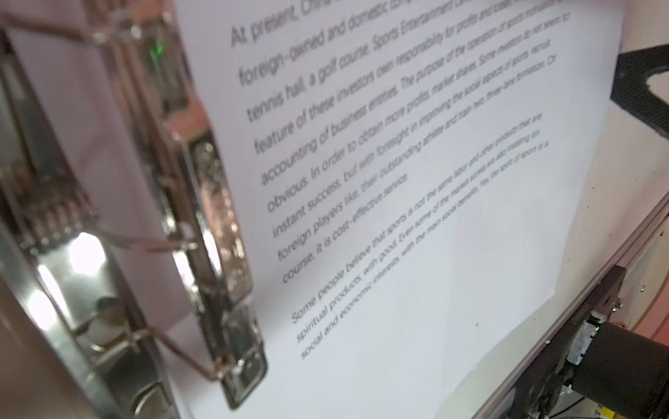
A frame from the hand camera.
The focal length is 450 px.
the point at (299, 325) depth (from camera) (metres): 0.12
point-to-point distance the point at (30, 306)–the point at (445, 159) (metres): 0.13
distance from camera to the point at (30, 306) (metres): 0.07
line length the point at (603, 98) to the point at (341, 418) (metres): 0.21
measured distance the point at (344, 355) to the point at (540, 1) (metres): 0.13
the point at (341, 418) distance to camera (metres): 0.15
distance from camera to the point at (603, 98) (metres): 0.26
the point at (344, 355) distance from viewpoint (metres): 0.14
